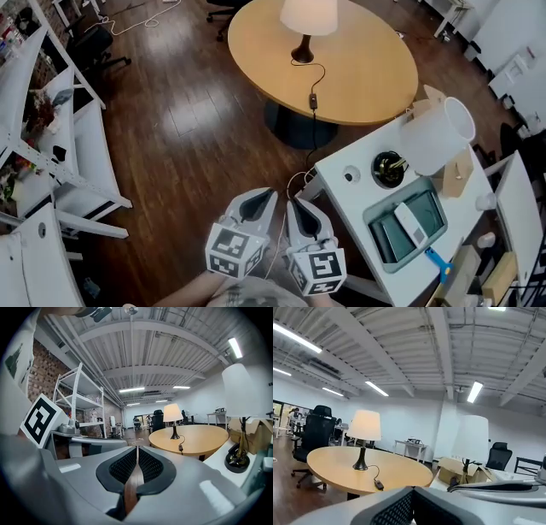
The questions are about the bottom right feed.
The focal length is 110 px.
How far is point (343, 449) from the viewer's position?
39.47 inches

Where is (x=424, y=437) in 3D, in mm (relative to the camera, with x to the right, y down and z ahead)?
(599, 857, 4291)

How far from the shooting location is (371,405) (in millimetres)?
5407

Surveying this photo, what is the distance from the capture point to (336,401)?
18.513 feet

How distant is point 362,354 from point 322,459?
3.28 m

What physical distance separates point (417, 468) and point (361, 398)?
221.59 inches

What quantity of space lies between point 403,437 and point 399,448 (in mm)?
534

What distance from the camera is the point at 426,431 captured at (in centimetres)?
433.0

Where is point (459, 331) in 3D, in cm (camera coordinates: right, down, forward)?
(90.2, -157.9, 173.1)

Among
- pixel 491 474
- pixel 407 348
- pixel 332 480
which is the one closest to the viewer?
pixel 332 480

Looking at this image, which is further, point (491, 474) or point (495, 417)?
point (495, 417)

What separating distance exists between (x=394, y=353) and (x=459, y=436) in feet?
9.88

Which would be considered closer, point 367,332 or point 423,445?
point 367,332

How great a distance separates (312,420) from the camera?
1503 mm

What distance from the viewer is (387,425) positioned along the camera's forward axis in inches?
192.51

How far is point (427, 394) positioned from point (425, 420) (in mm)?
1104

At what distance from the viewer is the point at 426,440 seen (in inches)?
167.58

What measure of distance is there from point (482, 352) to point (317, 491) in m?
3.85

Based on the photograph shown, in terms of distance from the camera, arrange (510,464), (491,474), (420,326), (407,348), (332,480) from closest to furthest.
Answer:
(332,480) → (491,474) → (420,326) → (407,348) → (510,464)

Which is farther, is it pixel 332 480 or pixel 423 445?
pixel 423 445

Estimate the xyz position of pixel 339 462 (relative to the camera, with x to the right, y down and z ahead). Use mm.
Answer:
(-463, 297, 631)

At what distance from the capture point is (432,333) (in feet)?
6.42

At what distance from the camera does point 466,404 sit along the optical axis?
4.02 metres
